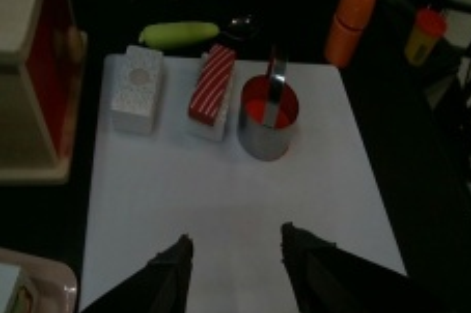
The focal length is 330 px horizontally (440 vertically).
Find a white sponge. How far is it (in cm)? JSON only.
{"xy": [135, 92], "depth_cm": 30.9}
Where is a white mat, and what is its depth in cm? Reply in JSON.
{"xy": [235, 216], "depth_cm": 29.6}
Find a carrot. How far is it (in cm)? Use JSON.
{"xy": [353, 13], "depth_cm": 37.1}
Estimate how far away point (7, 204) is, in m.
0.268
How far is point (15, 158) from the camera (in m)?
0.266
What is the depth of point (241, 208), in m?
0.301
